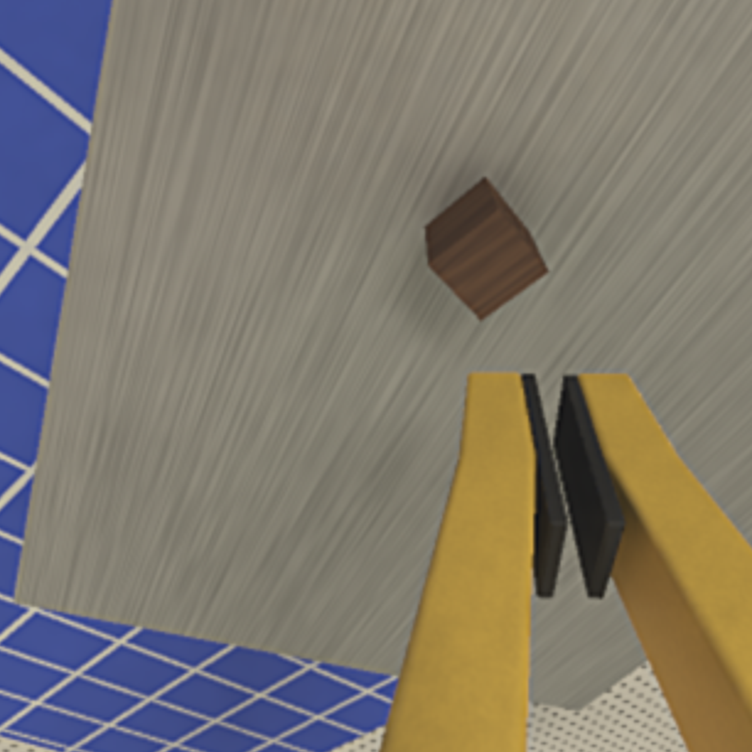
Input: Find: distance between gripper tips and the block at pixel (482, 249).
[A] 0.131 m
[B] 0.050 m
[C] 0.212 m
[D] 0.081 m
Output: B
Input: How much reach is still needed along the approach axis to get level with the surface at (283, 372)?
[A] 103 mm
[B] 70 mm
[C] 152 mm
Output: B
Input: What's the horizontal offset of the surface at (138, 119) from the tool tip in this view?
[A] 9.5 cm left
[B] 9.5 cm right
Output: A
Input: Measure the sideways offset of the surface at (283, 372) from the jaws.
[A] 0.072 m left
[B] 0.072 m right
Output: A
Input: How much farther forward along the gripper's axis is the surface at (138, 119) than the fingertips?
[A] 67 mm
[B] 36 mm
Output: A
